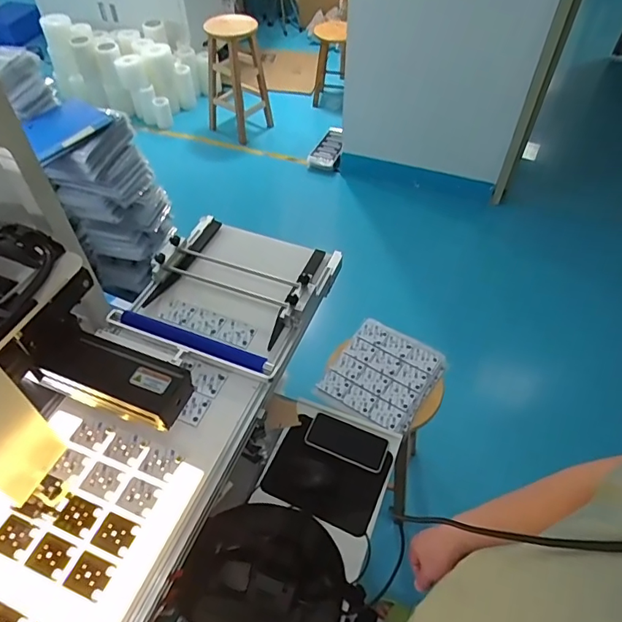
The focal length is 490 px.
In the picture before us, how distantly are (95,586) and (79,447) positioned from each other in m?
0.23

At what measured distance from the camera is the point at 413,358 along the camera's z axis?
1.21m

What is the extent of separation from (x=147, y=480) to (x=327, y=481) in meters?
0.33

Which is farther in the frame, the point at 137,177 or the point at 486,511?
the point at 137,177

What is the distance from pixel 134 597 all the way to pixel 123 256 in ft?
5.16

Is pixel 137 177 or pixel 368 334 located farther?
pixel 137 177

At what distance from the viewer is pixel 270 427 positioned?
1030 millimetres

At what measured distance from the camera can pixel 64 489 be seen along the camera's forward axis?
30.08 inches

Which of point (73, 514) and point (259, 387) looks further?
point (259, 387)

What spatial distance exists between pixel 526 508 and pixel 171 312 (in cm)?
76.4

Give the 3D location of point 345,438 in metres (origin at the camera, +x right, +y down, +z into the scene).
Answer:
(0.073, 0.267, 1.020)

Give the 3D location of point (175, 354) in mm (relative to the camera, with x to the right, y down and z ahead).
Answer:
(-262, 85, 941)

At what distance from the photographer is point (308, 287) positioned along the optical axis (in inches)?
39.93

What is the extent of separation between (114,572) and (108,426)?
0.24 meters

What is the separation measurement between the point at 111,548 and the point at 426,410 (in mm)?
681

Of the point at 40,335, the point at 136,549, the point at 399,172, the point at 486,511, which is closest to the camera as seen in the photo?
the point at 486,511

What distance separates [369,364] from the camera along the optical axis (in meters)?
1.21

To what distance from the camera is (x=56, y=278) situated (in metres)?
0.79

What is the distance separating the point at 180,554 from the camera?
2.461 feet

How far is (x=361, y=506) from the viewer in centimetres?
90.5

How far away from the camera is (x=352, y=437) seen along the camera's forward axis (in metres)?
1.02

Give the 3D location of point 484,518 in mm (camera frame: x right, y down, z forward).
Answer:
(216, 257, 603)

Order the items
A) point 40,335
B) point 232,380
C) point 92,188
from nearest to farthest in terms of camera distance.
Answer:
point 40,335 → point 232,380 → point 92,188
